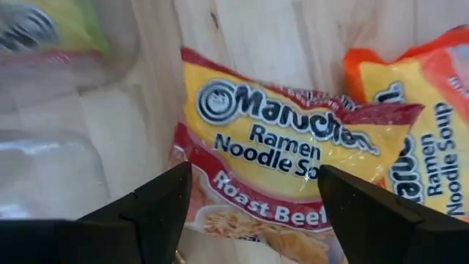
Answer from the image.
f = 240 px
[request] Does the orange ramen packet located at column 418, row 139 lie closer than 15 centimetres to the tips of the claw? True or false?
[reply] True.
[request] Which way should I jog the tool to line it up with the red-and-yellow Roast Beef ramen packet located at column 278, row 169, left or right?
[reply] Right.
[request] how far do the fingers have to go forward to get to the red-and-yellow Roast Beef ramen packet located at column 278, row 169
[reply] Approx. 7 millimetres.
